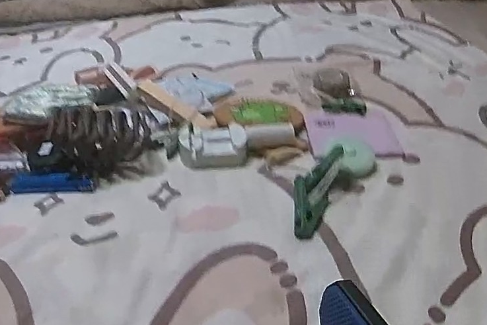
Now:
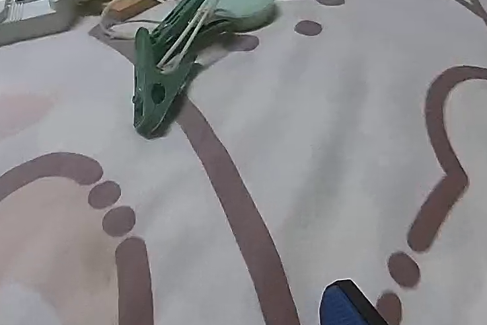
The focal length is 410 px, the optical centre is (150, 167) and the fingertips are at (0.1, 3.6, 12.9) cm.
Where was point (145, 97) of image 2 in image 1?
[302, 217]
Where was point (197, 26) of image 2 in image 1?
[331, 178]
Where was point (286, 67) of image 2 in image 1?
[380, 206]
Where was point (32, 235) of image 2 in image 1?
[237, 285]
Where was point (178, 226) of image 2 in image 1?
[319, 286]
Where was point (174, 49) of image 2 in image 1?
[317, 190]
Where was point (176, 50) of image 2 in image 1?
[318, 191]
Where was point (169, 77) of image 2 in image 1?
[314, 206]
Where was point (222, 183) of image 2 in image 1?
[342, 267]
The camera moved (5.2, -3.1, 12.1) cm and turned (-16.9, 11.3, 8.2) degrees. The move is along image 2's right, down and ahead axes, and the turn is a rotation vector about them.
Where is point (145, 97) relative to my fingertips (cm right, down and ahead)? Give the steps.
In image 1: (302, 217)
Lens distortion: too large to triangulate
Depth by eye ≈ 16.8 cm
Right of the camera = (x - centre x) · depth / focal length = (145 - 150) · 16.8 / 410 = -0.2 cm
Down from the camera = (y - centre y) · depth / focal length = (97 - 167) · 16.8 / 410 = -2.9 cm
From the fingertips = (right, down, depth) - fingertips = (-0.2, -2.9, 16.8) - (0.1, 3.6, 12.9) = (-0.3, -6.5, 3.9) cm
Between the fingers? no
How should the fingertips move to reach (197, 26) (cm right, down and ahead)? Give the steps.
In image 1: (331, 178)
Lens distortion: too large to triangulate
Depth by eye ≈ 18.6 cm
Right of the camera ≈ 2.2 cm
Down from the camera ≈ -6.7 cm
From the fingertips = (right, down, depth) - fingertips = (2.2, -6.7, 18.6) - (0.1, 3.6, 12.9) = (2.1, -10.3, 5.7) cm
Between the fingers? no
